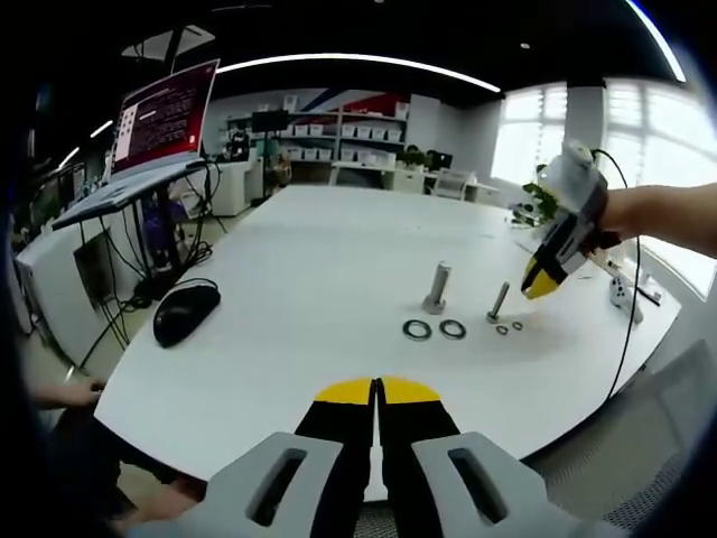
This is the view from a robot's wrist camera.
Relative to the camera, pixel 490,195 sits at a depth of 116.0 inches.
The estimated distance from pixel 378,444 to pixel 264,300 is 9.0 inches.
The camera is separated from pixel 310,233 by 20.4 inches.
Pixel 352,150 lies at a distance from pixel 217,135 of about 132.4 inches.
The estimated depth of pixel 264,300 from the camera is 11.6 inches.
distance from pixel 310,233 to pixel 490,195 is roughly 125.5 inches
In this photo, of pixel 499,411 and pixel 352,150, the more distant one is pixel 352,150.
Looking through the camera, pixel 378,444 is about 5.9 inches away.
